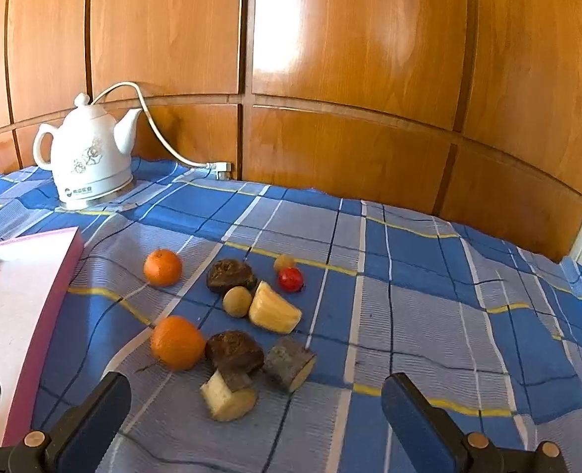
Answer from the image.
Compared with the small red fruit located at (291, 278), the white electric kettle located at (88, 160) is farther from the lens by 9.9 centimeters.
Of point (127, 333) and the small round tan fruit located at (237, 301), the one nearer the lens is point (127, 333).
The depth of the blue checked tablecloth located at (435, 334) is 28.2 centimeters.
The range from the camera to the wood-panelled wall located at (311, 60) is 46.9 centimeters.
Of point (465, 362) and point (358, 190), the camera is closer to point (465, 362).
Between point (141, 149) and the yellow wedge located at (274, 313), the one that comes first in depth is the yellow wedge located at (274, 313).
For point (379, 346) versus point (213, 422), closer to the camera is point (213, 422).
